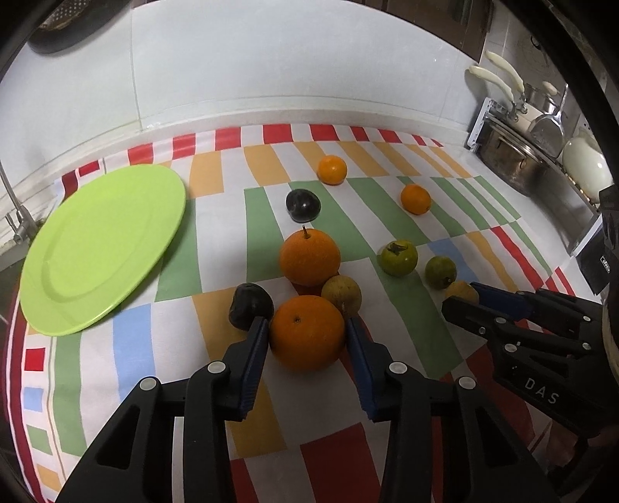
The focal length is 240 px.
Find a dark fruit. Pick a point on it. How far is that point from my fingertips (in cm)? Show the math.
Where the fingertips would meet: at (306, 324), depth ≈ 13.1 cm
Dark fruit: at (252, 301), depth ≈ 13.0 cm
Ahead = object depth − fingertip depth = 13.0 − 13.1 = -0.1 cm
Right of the fingertips ≈ -3.0 cm
Down from the fingertips ≈ -1.3 cm
Straight-line distance = √(ahead² + right² + down²) = √((-0.1)² + (-3.0)² + (-1.3)²) = 3.3 cm
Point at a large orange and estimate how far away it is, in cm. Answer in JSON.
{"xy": [306, 336], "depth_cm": 10.4}
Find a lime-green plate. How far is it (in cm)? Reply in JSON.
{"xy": [108, 259], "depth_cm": 15.2}
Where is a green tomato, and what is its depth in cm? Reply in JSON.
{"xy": [398, 257], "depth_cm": 16.4}
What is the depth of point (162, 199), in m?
0.19
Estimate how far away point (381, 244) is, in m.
0.20
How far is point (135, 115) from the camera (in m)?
0.22
